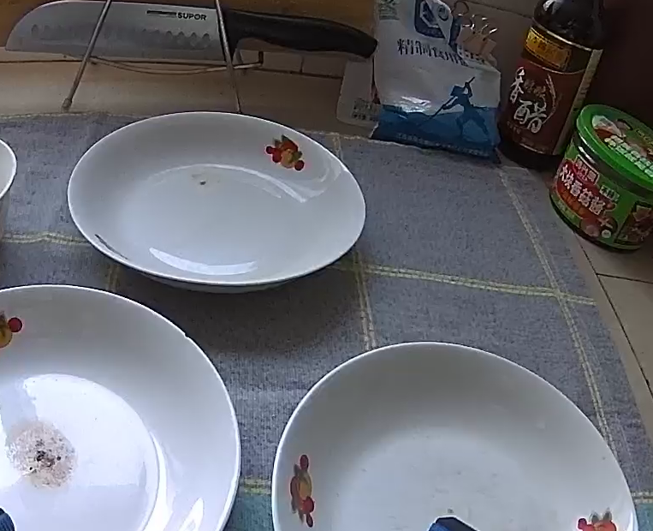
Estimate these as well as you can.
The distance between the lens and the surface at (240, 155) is 45.2 cm.
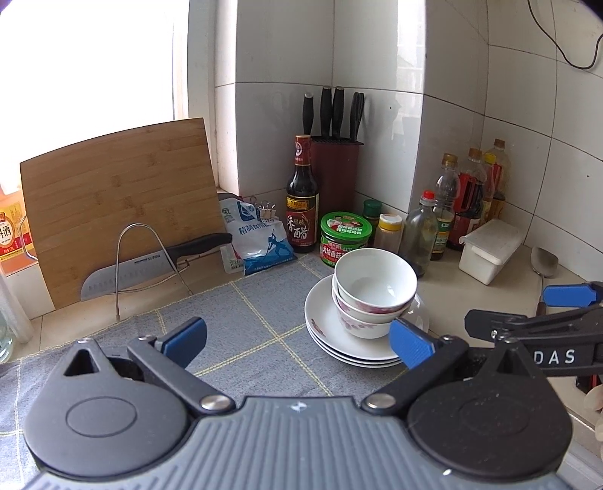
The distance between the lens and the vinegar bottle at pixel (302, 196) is 54.2 cm.
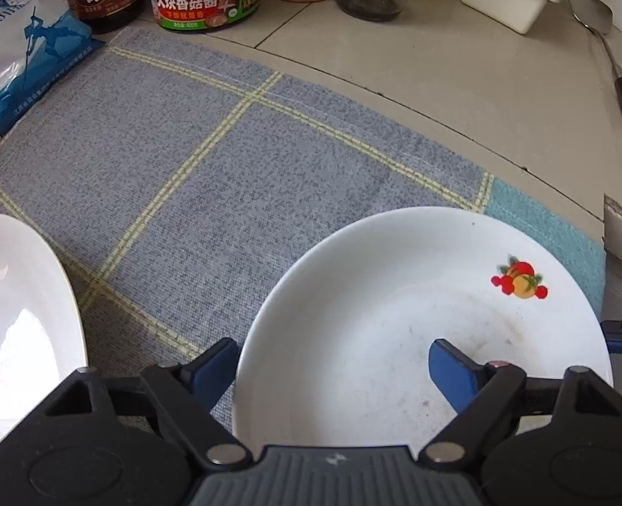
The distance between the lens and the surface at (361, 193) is 20.2 cm.
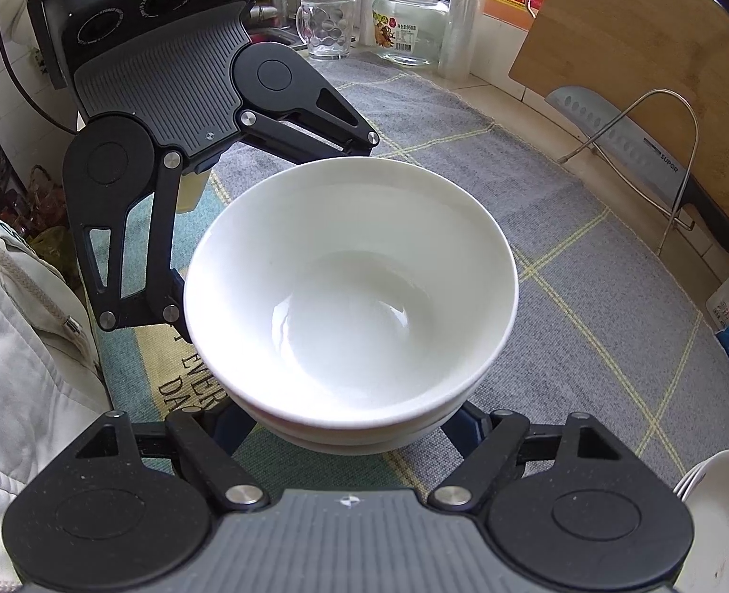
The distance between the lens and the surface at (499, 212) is 26.1 cm.
